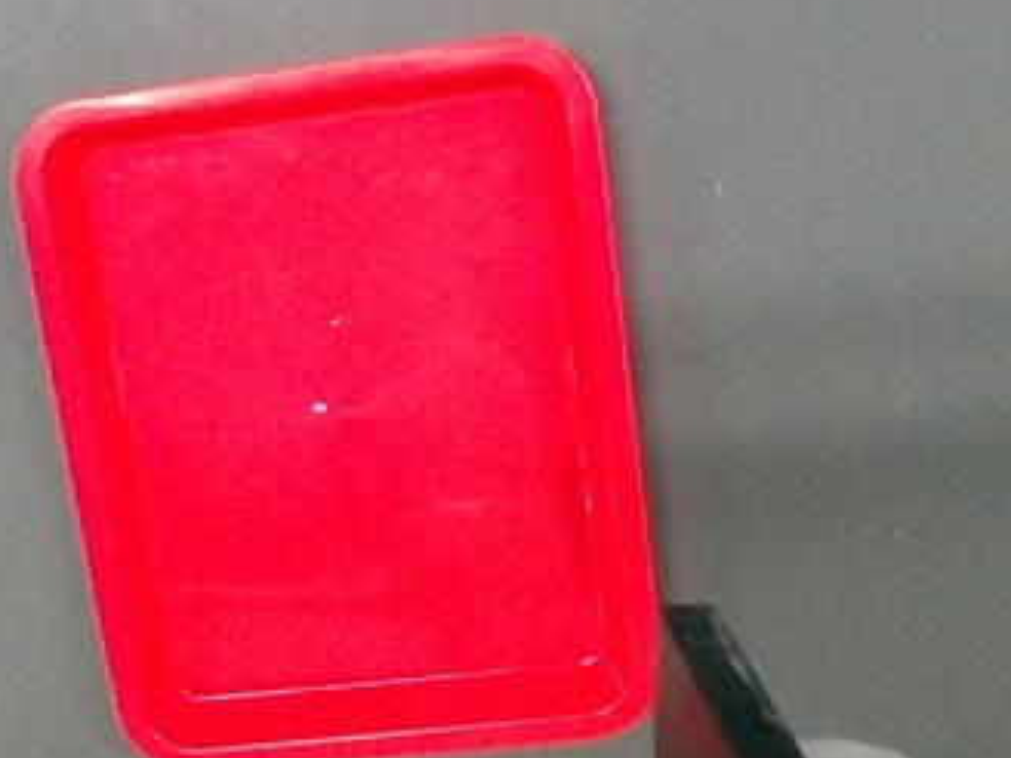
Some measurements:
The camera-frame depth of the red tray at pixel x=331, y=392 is 57.6 centimeters.
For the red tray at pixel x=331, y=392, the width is 27.1 centimeters.
